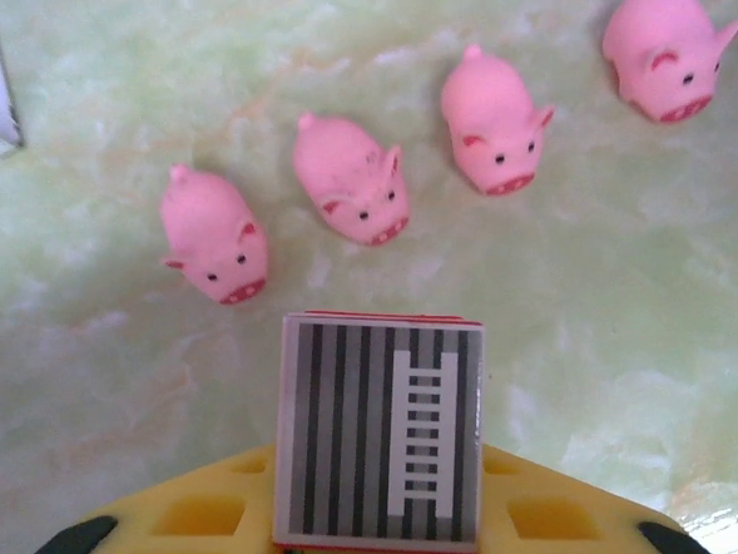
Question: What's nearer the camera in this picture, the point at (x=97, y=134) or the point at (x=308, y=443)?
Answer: point at (x=308, y=443)

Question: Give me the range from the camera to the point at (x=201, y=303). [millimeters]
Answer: 182

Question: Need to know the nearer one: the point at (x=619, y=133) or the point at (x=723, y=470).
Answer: point at (x=723, y=470)

